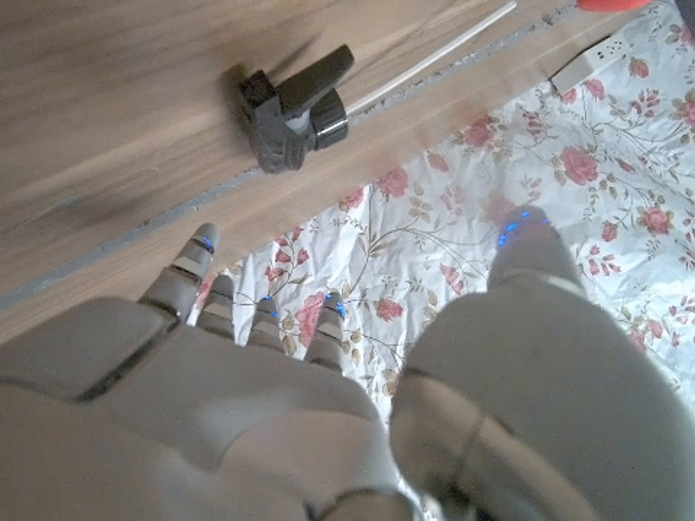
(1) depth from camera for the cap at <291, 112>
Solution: Approximately 6.2 in
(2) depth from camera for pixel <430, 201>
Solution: Approximately 23.9 in
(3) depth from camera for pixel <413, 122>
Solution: Approximately 16.1 in
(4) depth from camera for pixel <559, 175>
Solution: Approximately 26.6 in
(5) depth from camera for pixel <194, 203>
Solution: Approximately 8.9 in
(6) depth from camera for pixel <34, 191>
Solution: Approximately 4.9 in
